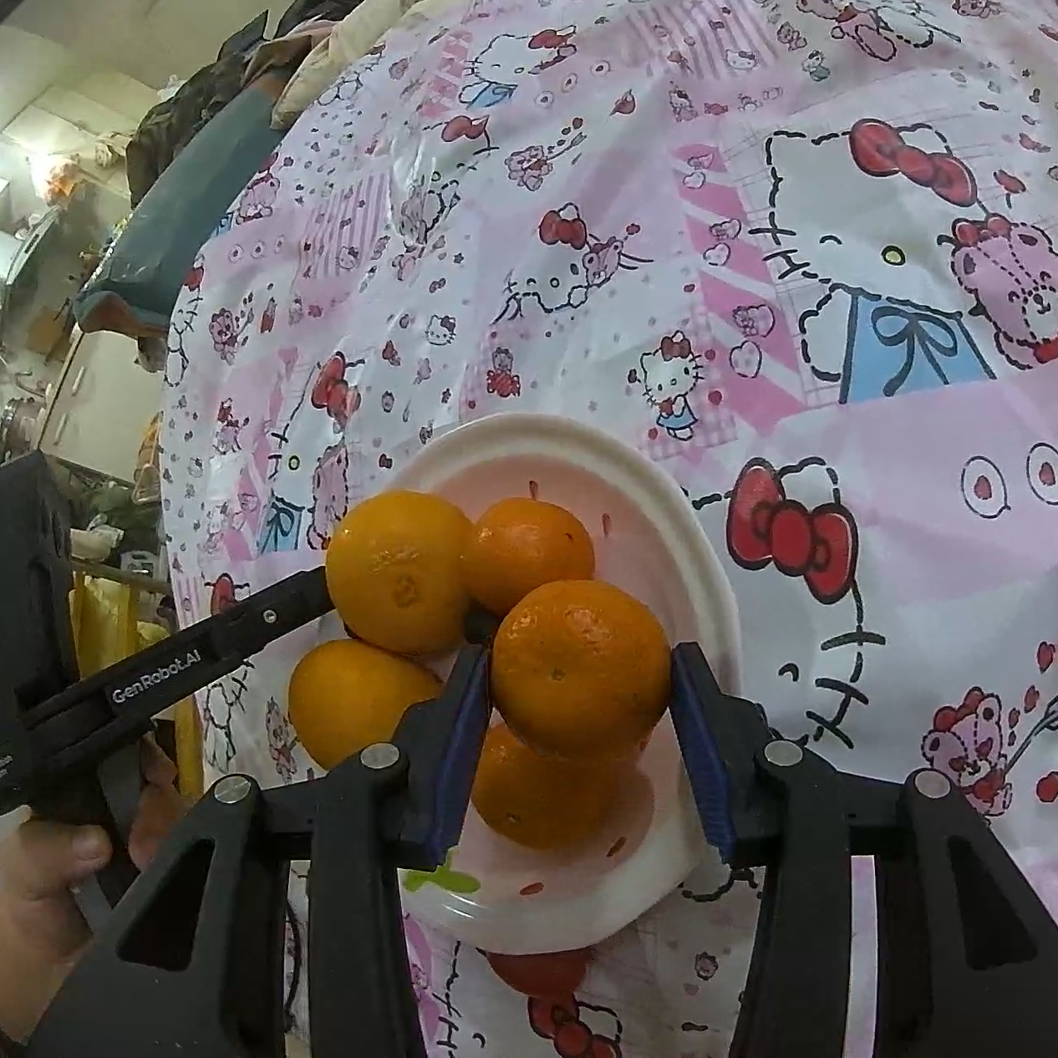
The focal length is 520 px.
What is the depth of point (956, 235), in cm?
11.8
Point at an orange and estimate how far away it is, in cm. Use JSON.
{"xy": [582, 663], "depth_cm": 10.1}
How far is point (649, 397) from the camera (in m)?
0.175
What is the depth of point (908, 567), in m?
0.114
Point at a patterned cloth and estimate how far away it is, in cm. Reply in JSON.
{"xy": [907, 256], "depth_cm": 13.0}
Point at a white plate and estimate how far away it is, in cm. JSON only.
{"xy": [507, 897], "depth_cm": 14.7}
